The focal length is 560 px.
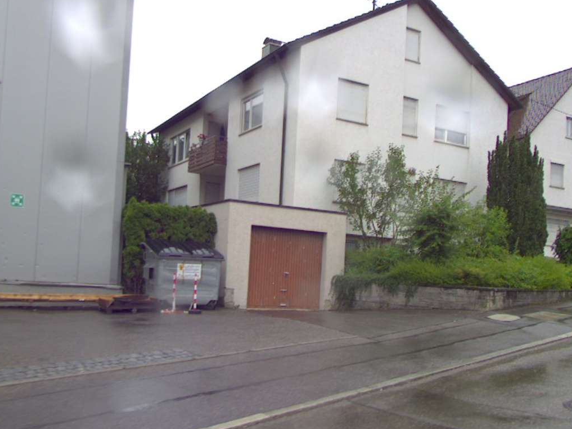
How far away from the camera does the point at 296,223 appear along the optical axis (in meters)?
15.4

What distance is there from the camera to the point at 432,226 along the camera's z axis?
1500 centimetres

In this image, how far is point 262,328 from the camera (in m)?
9.78

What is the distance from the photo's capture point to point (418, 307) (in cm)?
1428

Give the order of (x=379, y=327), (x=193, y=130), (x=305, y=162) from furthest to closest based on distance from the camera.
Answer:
1. (x=193, y=130)
2. (x=305, y=162)
3. (x=379, y=327)

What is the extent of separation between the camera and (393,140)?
20755 millimetres

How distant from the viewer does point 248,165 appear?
21454 millimetres

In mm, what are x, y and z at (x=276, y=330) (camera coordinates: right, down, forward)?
(-178, 1931, 9649)

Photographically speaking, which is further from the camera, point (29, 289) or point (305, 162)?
point (305, 162)

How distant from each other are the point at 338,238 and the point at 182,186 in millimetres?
13278

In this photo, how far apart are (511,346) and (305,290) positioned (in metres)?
7.19

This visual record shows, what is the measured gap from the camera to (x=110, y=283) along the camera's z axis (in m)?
13.5

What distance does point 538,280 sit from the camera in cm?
1492

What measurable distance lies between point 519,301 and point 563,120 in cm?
2277

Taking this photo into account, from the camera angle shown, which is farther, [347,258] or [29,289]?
[347,258]

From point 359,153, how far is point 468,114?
598cm

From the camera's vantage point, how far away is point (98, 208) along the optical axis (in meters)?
13.4

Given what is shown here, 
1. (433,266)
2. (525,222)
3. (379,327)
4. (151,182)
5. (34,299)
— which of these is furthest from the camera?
(151,182)

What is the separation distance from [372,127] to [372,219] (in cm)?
461

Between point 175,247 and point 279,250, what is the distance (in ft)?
11.2

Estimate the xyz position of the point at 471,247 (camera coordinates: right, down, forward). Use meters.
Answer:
(5.27, 0.94, 16.78)

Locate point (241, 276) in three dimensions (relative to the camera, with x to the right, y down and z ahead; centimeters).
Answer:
(-119, 156, 1443)

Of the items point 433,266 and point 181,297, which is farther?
point 433,266
